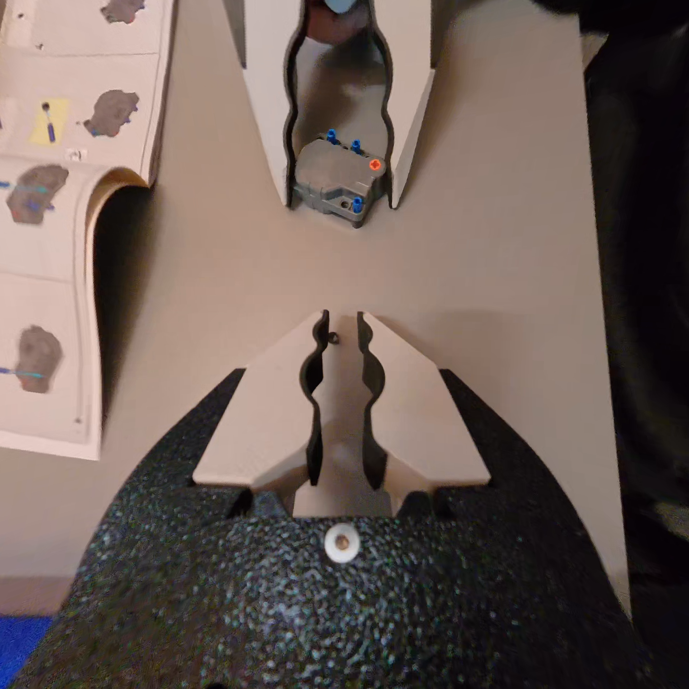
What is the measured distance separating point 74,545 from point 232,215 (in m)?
0.220

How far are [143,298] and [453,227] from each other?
8.04 inches

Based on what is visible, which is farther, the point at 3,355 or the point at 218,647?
the point at 3,355

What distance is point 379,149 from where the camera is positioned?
0.631 feet

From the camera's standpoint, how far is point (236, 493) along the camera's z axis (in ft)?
0.200

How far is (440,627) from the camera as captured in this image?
0.041 meters

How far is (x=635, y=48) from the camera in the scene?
0.661ft

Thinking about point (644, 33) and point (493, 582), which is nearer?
point (493, 582)

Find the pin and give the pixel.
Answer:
(334,337)

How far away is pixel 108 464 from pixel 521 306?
0.880ft

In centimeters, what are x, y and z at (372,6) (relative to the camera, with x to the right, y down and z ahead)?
(1.2, -15.0, 12.8)

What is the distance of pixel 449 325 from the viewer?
178 mm

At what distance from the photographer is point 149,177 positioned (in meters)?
0.191

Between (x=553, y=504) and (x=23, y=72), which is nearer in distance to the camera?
(x=553, y=504)

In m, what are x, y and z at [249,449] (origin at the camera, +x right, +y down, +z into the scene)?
(-0.023, 0.026, 0.070)

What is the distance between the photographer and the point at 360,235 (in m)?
0.186

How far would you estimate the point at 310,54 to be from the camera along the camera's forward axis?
0.662 feet

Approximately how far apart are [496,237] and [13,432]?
1.052 ft
